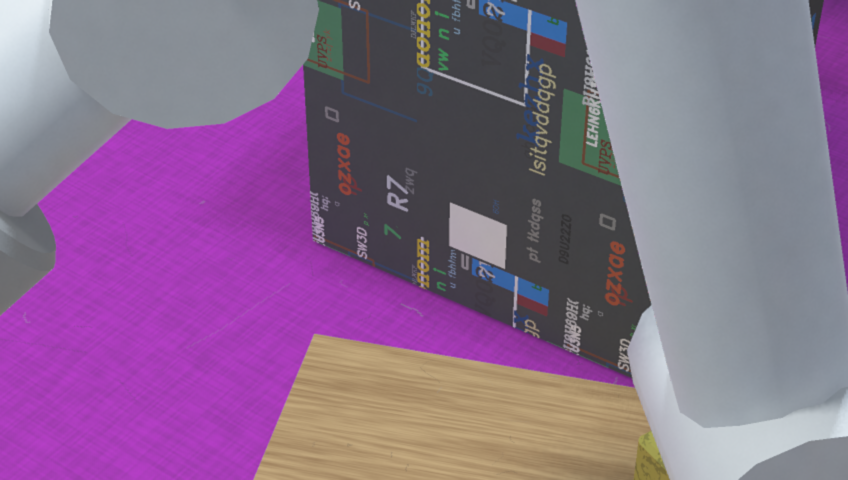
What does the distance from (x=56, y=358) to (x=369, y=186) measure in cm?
14.6

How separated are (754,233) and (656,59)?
5.0 centimetres

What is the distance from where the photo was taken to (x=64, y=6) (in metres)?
0.35

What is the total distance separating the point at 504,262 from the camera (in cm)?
66.3

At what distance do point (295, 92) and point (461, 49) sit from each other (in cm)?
21.6

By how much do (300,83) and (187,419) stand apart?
0.23 metres

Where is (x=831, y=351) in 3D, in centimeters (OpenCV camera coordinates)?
(9.3, 2.6, 37.8)

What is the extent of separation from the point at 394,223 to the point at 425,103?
0.227ft

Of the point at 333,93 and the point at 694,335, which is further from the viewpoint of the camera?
the point at 333,93

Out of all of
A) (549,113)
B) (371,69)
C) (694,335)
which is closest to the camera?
(694,335)

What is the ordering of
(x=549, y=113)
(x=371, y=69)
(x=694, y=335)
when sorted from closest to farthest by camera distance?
(x=694, y=335)
(x=549, y=113)
(x=371, y=69)

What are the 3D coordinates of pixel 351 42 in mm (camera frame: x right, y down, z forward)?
(-28, -77, 641)

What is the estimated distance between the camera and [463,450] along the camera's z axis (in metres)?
0.63

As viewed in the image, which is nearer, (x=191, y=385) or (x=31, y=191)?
(x=31, y=191)

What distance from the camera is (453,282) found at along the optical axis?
2.256ft

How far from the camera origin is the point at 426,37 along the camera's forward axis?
2.024 feet

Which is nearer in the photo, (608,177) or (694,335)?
(694,335)

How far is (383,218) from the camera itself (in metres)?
0.69

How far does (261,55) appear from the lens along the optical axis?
0.37m

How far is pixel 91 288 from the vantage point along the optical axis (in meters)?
0.70

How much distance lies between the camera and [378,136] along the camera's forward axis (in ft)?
2.17

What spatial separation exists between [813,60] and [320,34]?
0.34 meters

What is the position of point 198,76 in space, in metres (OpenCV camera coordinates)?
(-0.051, -0.037, 0.371)
